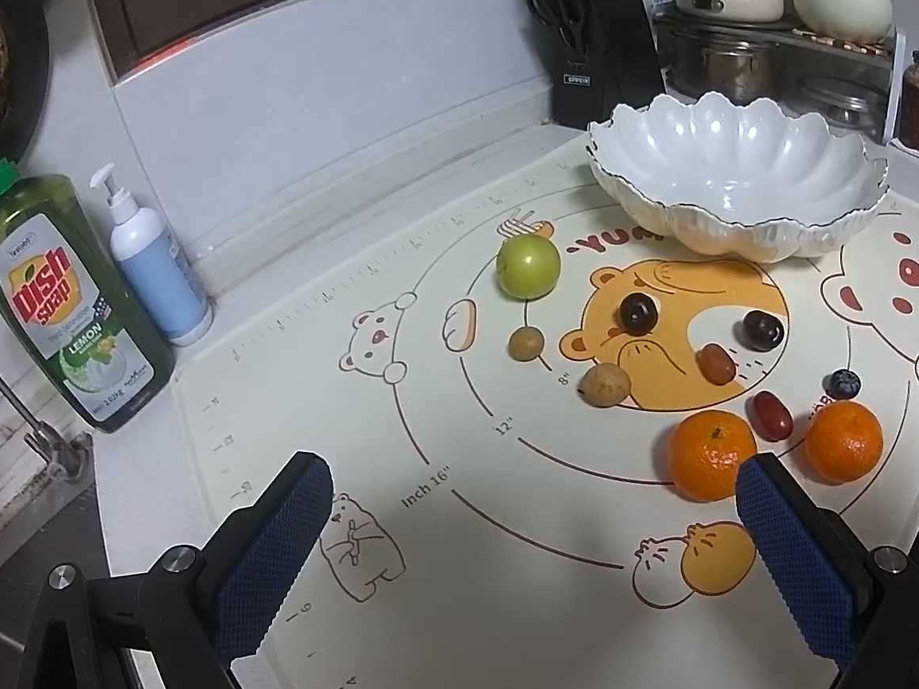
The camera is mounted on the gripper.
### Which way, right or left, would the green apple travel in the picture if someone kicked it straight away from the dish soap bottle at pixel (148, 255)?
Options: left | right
right

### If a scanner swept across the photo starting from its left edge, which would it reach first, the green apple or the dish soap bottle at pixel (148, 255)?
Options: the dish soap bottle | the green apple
the dish soap bottle

